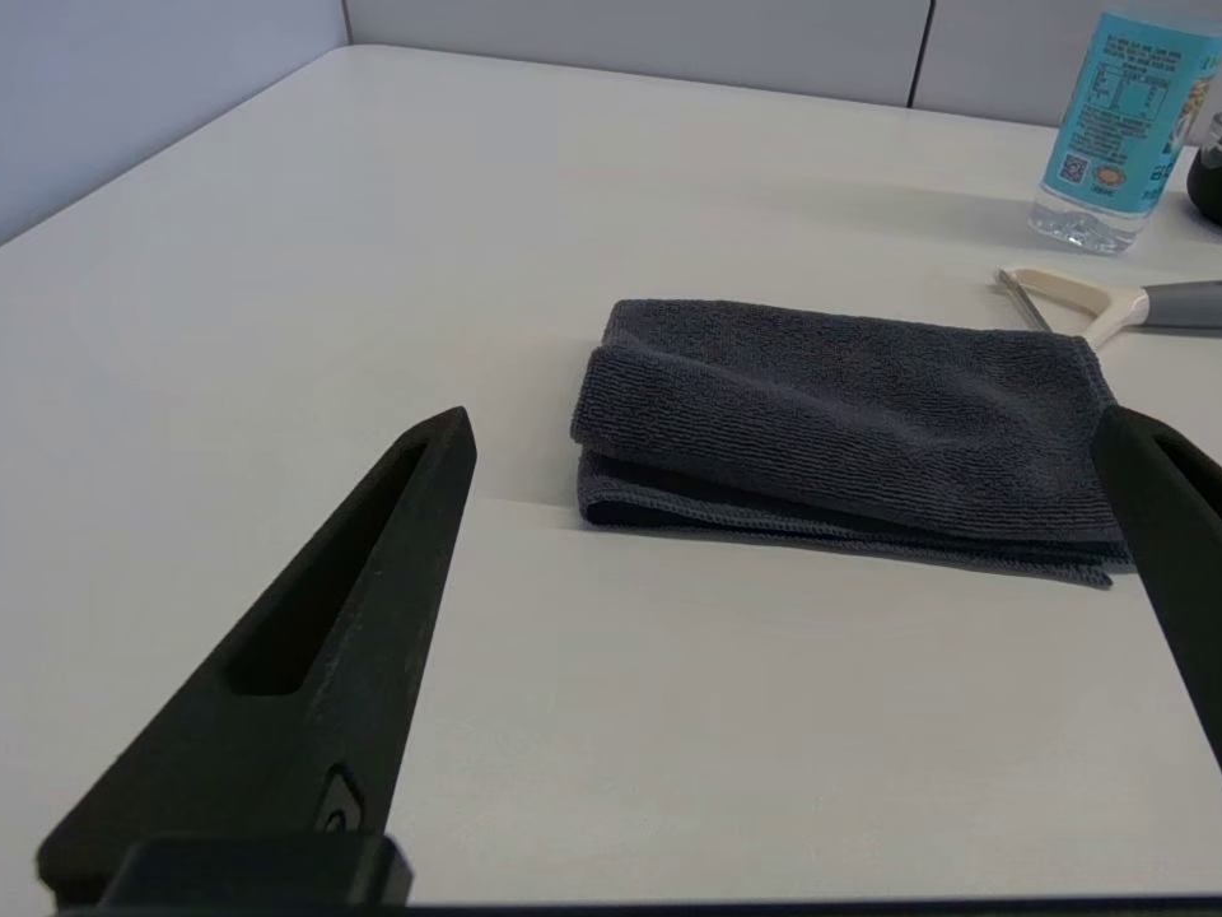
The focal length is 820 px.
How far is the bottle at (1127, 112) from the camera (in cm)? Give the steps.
Physical size ~ 5.6 cm
Edges: (1073, 92), (1187, 134)
Size in pixels = sqrt((1187 - 1073)**2 + (134 - 92)**2) = 121 px
Depth = focal length * physical size / size in pixels = 820 * 5.6 / 121 = 38.0 cm
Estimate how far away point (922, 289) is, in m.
0.378
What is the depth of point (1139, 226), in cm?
41.9
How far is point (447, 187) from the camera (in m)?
0.412
